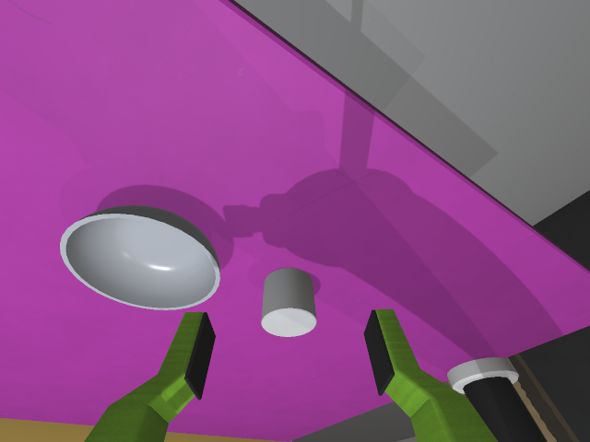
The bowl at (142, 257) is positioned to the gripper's left.
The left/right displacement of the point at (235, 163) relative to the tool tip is 3.2 cm left.
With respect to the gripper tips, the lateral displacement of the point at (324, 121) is 2.0 cm right.
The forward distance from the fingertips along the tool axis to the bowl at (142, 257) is 7.8 cm.
